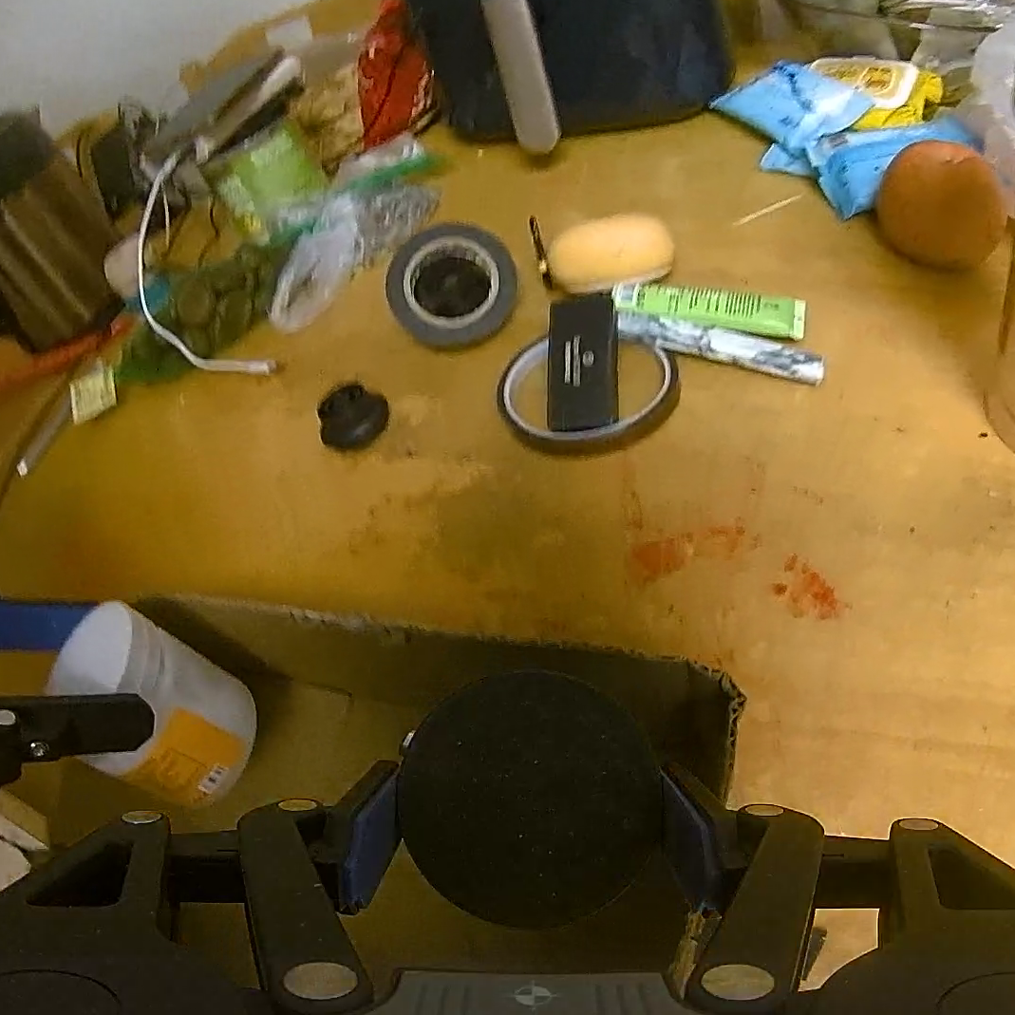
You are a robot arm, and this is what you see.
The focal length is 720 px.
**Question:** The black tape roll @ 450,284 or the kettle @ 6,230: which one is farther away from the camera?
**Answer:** the kettle

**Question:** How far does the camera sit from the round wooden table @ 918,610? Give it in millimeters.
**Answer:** 247 millimeters

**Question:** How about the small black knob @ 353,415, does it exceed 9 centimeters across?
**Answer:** no

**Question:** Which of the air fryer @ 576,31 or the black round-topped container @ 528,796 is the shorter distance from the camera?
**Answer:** the black round-topped container

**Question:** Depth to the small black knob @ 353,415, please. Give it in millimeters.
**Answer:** 359 millimeters

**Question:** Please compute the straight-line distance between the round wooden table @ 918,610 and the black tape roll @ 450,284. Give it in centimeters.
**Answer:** 30 centimeters

